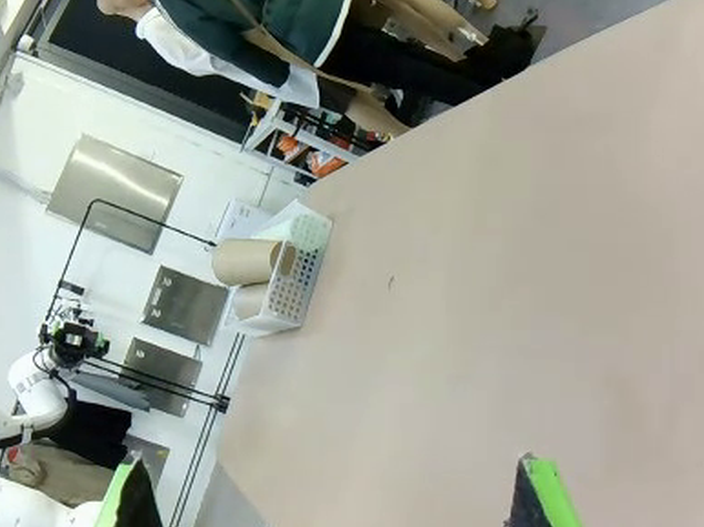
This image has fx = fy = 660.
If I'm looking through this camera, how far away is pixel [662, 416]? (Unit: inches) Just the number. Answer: 14.4
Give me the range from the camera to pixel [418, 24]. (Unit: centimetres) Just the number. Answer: 254.8
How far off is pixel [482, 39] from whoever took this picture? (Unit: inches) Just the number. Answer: 100.4
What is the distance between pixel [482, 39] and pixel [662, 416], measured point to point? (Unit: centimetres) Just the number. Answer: 242.5
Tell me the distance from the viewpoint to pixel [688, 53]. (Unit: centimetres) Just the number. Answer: 45.2
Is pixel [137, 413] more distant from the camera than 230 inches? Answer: no
